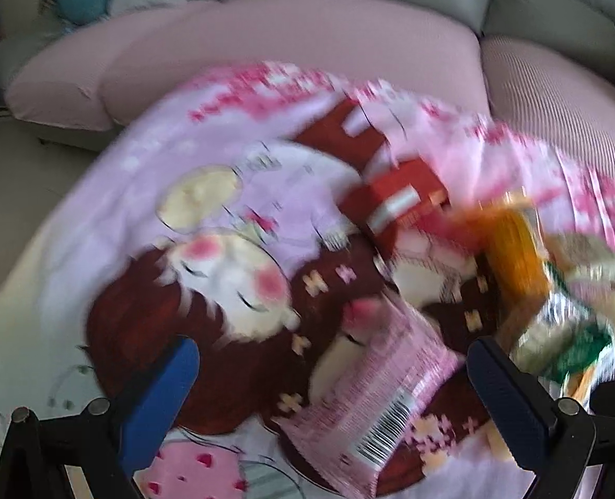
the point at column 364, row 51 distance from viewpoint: 42.5cm
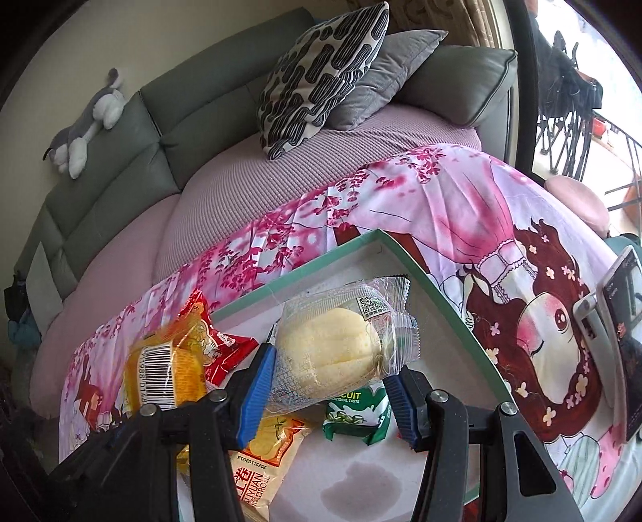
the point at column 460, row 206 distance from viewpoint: 24.6cm
